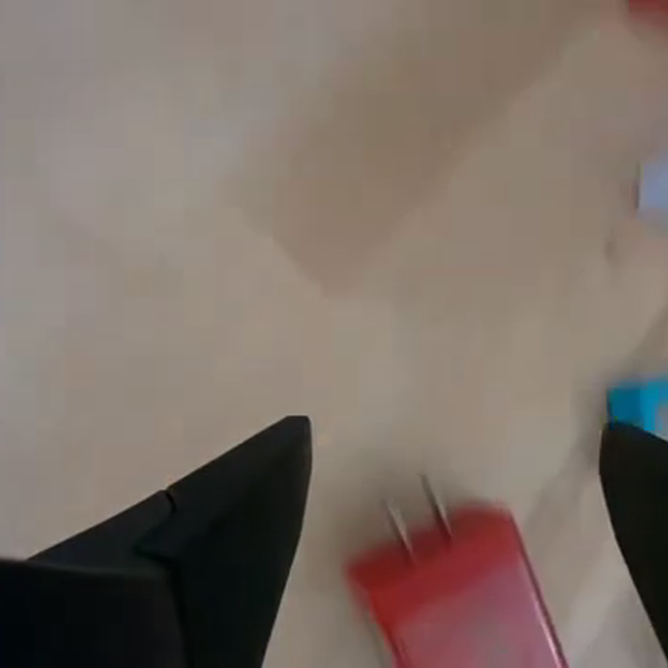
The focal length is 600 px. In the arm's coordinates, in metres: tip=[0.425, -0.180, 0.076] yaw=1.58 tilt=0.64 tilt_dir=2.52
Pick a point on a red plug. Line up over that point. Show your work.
Red plug: pixel (442, 581)
Spot straight below the gripper: (329, 441)
Error right in the picture: about 0.024 m
Error up in the picture: about -0.036 m
Picture right, in the arm's axes = (cos(yaw), sin(yaw)) = (cos(1.58), sin(1.58)) = (-0.009, 1.000)
Picture up, in the arm's axes = (-sin(yaw), cos(yaw)) = (-1.000, -0.009)
Move = error right * picture right + error up * picture up = 0.024 * (-0.009, 1.000) + (-0.036) * (-1.000, -0.009) = (0.036, 0.024) m
Target = tip + move = (0.425, -0.180) + (0.036, 0.024) = (0.461, -0.156) m
Length of the move = sqrt(0.036^2 + 0.024^2) = 0.043 m
Lined up before the move (within 0.02 m)? 0.043 >= 0.02, so no
